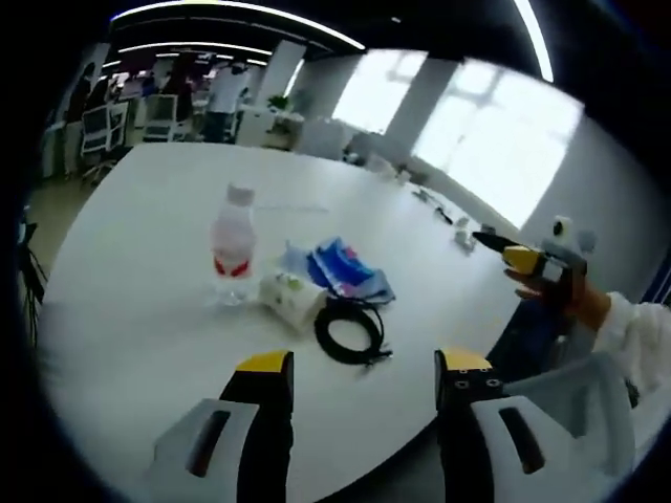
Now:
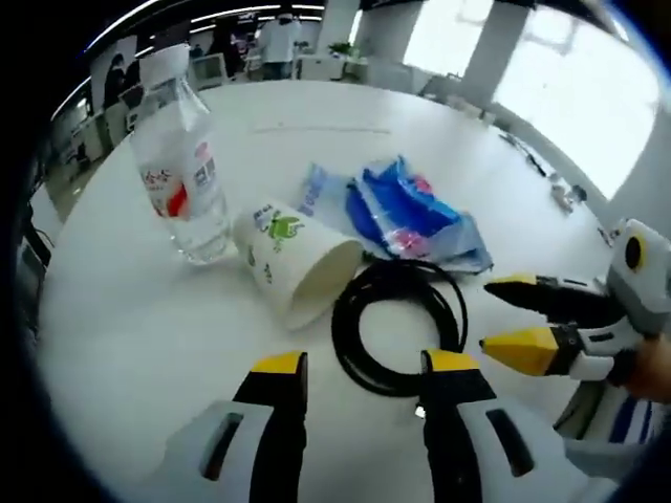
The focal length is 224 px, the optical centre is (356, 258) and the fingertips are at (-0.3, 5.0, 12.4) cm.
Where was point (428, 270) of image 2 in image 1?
[360, 303]
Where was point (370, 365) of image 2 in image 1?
[339, 349]
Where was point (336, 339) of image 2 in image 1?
[320, 338]
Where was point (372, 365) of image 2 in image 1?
[340, 349]
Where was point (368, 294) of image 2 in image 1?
[330, 317]
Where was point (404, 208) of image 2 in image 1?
[342, 270]
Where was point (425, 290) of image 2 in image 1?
[359, 313]
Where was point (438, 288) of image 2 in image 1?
[366, 312]
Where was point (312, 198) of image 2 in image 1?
[290, 265]
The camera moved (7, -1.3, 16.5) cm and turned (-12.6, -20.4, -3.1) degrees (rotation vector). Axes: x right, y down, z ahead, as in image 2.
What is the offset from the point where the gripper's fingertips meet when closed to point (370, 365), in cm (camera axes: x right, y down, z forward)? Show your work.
In image 1: (339, 349)
Lens distortion: small
With the camera's turn undone = (339, 349) rotated by (12.6, 20.4, 3.1) degrees = (416, 298)
Parallax in y = 298 - 365 = -67 px
Pixels from centre = 298 - 258 = 40 px
Depth = (focal length × move down - pixels from centre × move ahead) / parallax = (224 × (-1.3) - 40 × 16.5) / (-67) = (-291.2 - 660) / (-67) = -951.2 / (-67) = 14.2 cm
Right of the camera ≈ 1.0 cm
Down from the camera ≈ 7.4 cm
From the fingertips = (right, down, depth) - fingertips = (1.0, 7.4, 14.2) - (-0.3, 5.0, 12.4) = (1.3, 2.4, 1.8) cm
Between the fingers? no
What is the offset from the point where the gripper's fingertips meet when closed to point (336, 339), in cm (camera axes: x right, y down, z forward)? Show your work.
In image 1: (320, 338)
Lens distortion: too large to triangulate
Depth by eye ≈ 15.4 cm
Right of the camera ≈ -1.4 cm
Down from the camera ≈ 5.9 cm
From the fingertips = (right, down, depth) - fingertips = (-1.4, 5.9, 15.4) - (-0.3, 5.0, 12.4) = (-1.1, 0.9, 3.0) cm
Between the fingers? no
